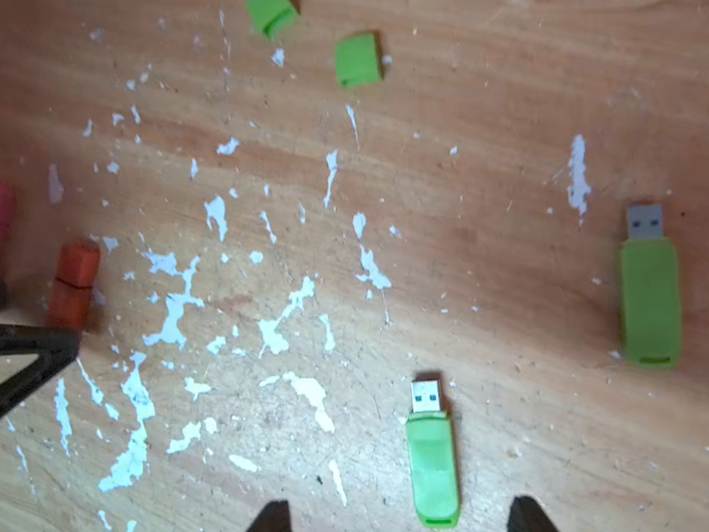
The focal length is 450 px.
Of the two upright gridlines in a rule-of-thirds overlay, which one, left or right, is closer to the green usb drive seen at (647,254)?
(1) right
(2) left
(1)
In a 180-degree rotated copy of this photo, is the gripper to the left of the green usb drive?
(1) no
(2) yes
(1)
